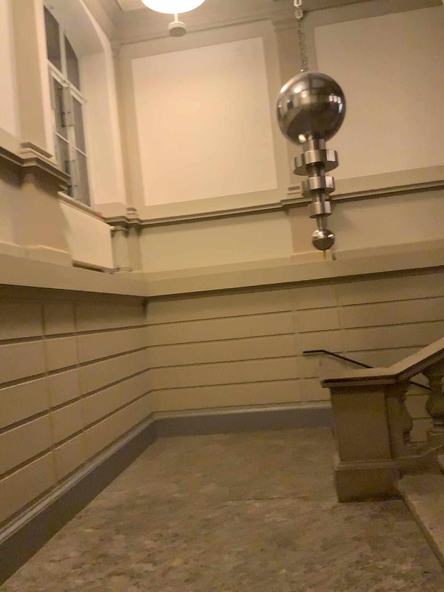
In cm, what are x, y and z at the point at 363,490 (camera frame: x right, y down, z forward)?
(111, 157, 386)

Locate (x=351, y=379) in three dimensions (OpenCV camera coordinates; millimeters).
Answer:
(1061, 729, 3996)

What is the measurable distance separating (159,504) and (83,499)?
2.45 feet

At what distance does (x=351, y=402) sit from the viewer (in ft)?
13.0

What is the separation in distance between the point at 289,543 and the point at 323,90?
11.1 feet

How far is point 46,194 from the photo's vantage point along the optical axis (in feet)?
14.9

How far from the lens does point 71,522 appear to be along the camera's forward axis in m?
3.93

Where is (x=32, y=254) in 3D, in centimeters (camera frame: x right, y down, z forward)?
(-164, -31, 427)

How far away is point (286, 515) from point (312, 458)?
128cm

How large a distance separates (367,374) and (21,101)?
3768mm

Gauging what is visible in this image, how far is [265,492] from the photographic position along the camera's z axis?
4.14 meters

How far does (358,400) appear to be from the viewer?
3947 mm

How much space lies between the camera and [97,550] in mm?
3412

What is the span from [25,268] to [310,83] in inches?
106

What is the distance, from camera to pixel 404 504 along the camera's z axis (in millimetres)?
3516

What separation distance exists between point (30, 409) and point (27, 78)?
114 inches

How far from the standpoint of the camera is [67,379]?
176 inches

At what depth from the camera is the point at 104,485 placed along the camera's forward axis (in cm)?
467
